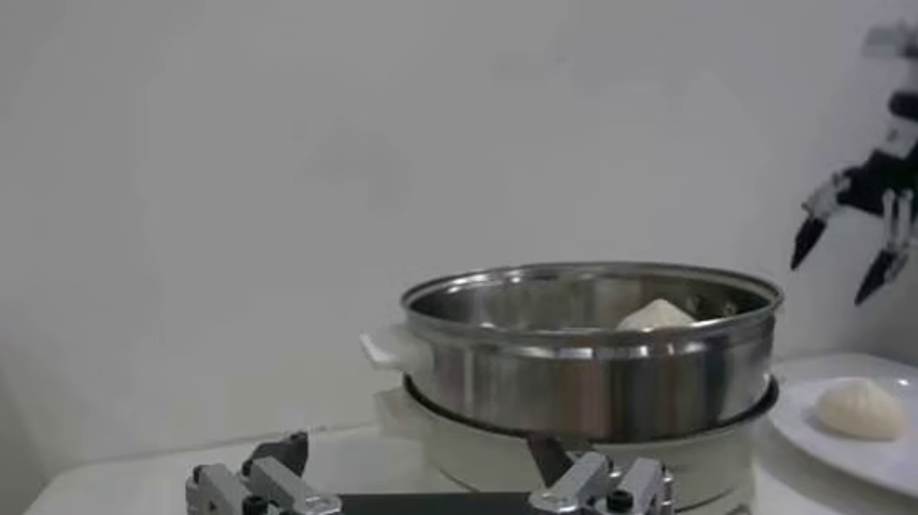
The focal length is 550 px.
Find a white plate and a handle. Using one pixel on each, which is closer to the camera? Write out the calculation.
White plate: at (882, 462), depth ≈ 55.6 cm
Handle: at (398, 353), depth ≈ 41.2 cm
Comparison: 41.2 < 55.6
Answer: handle
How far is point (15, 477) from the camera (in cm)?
69.2
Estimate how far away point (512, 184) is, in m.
0.732
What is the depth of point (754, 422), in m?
0.363
